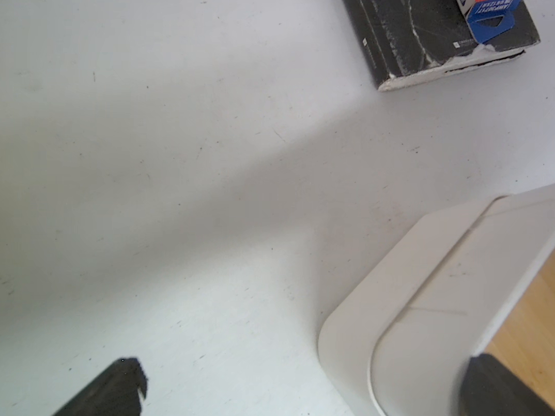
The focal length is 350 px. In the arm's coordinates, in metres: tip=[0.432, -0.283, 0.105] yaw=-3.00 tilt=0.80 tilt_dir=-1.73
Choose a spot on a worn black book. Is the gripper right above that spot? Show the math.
Worn black book: pixel (420, 45)
Where the gripper would land: (252, 331)
Offset right in the image ≈ 0.106 m
Offset up in the image ≈ 0.170 m
Image right, in the arm's axes = (cos(yaw), sin(yaw)) = (cos(-3.00), sin(-3.00)) = (-0.990, -0.141)
Image up, in the arm's axes = (-sin(yaw), cos(yaw)) = (0.141, -0.990)
Move = offset right × image right + offset up × image up = 0.106 × (-0.990, -0.141) + 0.170 × (0.141, -0.990) = (-0.081, -0.183) m
Goal = tip + move = (0.432, -0.283) + (-0.081, -0.183) = (0.351, -0.466) m
Distance to move = √((-0.081)² + (-0.183)²) = 0.200 m
Lined up (within 0.02 m)? 0.200 ≥ 0.02, so no
